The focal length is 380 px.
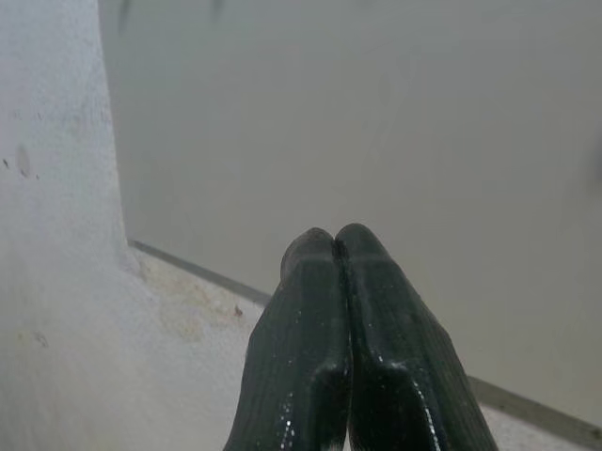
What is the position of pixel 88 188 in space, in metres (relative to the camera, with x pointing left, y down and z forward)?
(0.145, -0.023, 0.258)

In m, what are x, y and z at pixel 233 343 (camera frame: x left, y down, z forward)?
(0.037, 0.065, 0.204)

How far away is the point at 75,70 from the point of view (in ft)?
0.753

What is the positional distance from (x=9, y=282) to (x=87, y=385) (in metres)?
0.174

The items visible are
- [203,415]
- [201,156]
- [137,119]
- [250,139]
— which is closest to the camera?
[250,139]

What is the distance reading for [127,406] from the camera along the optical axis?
316 mm

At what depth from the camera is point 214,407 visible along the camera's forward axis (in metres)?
0.232

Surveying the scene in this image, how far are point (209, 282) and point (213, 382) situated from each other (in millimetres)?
68

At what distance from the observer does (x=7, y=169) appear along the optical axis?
0.346m

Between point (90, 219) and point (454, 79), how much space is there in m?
0.255

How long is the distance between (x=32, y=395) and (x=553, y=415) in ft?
2.030

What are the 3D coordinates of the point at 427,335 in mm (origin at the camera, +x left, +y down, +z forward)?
(-21, 19, 62)

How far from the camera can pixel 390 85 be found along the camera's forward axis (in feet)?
0.380

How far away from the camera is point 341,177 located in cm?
13.4

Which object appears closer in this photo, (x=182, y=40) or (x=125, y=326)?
(x=182, y=40)

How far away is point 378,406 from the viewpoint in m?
0.059

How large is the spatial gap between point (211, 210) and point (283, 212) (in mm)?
46

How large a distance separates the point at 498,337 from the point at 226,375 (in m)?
0.152

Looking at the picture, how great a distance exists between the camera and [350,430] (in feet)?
0.214

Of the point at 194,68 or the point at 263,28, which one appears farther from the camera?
the point at 194,68

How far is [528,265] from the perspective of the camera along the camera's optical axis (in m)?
0.106

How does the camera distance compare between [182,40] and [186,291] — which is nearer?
[182,40]

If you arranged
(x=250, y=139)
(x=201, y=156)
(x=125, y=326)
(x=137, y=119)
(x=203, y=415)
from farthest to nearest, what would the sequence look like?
1. (x=125, y=326)
2. (x=203, y=415)
3. (x=137, y=119)
4. (x=201, y=156)
5. (x=250, y=139)
